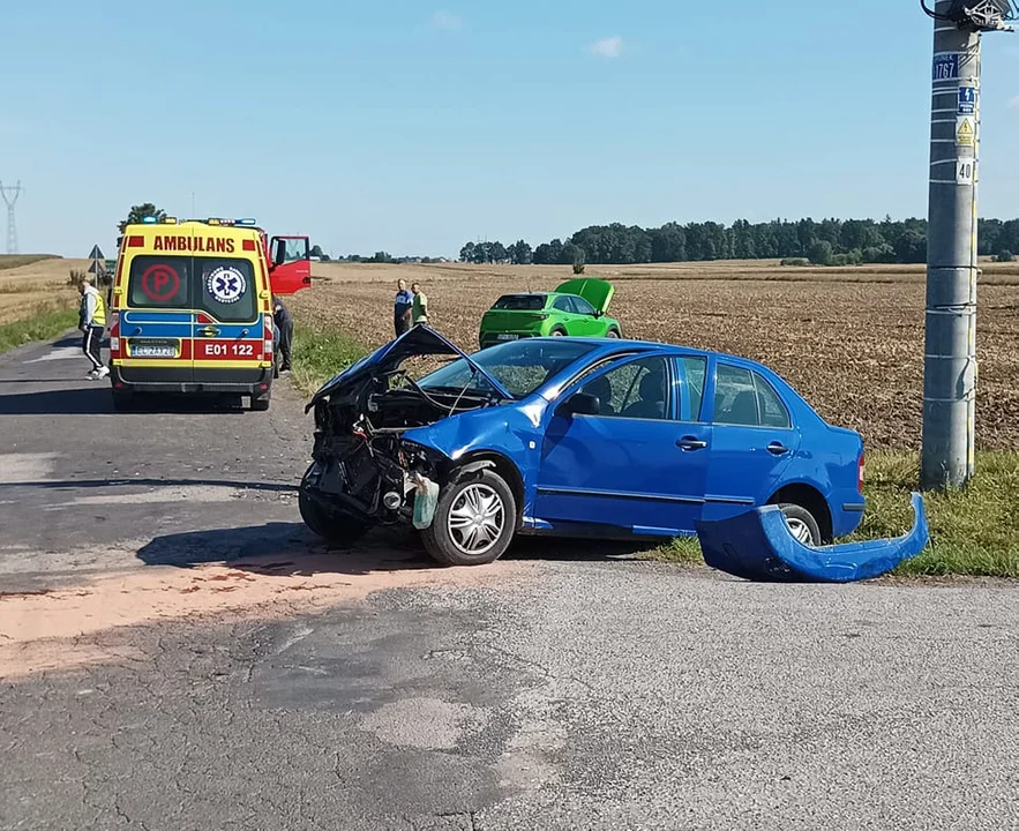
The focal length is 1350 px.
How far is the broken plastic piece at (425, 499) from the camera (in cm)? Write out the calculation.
Edges: (427, 477), (423, 530)
True span: about 31.4 cm
Span in pixels = sqrt((427 - 423)^2 + (530 - 477)^2) = 53 px
Depth = focal length * true span / span in pixels = 1350 * 31.4 / 53 = 799.8 cm
